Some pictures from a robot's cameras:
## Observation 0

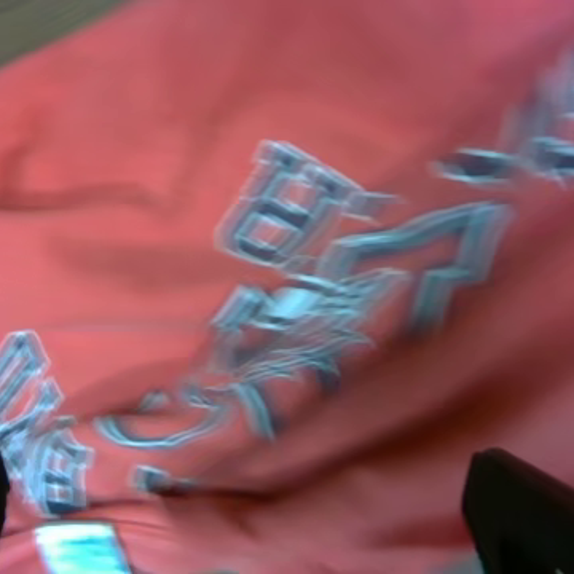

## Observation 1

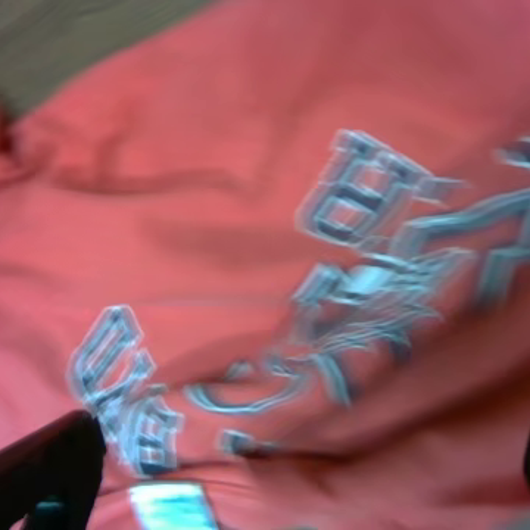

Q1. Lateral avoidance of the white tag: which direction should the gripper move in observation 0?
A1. right

